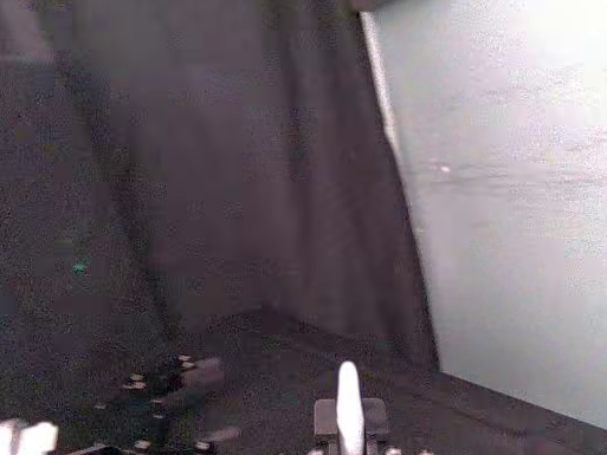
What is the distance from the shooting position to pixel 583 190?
0.612 meters

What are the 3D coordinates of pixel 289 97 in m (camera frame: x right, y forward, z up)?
(-0.023, 0.794, 0.220)

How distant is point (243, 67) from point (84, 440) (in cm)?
59.4

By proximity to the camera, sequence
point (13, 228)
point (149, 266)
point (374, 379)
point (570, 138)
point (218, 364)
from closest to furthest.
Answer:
1. point (218, 364)
2. point (374, 379)
3. point (570, 138)
4. point (13, 228)
5. point (149, 266)

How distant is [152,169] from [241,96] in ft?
0.610

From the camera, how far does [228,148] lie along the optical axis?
77.1cm

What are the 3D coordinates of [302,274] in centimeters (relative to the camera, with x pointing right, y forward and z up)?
(-0.2, 84.7, -8.6)

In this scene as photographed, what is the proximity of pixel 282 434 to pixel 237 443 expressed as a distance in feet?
0.172

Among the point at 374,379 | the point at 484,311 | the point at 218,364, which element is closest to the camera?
the point at 218,364

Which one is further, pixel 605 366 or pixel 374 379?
pixel 605 366

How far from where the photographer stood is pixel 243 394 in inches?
23.04

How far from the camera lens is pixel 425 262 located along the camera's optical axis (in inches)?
35.20

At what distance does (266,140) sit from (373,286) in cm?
34.0

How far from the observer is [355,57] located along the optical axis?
0.778 meters

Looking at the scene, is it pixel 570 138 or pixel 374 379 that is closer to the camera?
pixel 374 379

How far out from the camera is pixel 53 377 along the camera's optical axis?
70.5 cm

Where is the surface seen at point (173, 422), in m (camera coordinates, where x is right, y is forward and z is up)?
(-0.163, 0.580, -0.245)

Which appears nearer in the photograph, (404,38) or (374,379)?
(374,379)

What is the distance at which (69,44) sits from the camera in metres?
0.665

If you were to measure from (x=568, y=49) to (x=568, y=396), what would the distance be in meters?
0.541

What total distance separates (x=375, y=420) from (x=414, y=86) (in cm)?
71.3

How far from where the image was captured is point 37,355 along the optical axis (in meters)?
0.692

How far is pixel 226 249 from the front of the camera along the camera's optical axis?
31.24 inches
